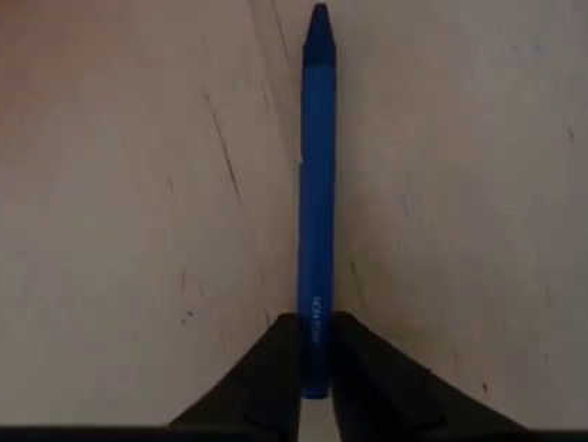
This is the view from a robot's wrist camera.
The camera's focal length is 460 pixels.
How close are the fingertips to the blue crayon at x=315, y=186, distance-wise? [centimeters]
4.4
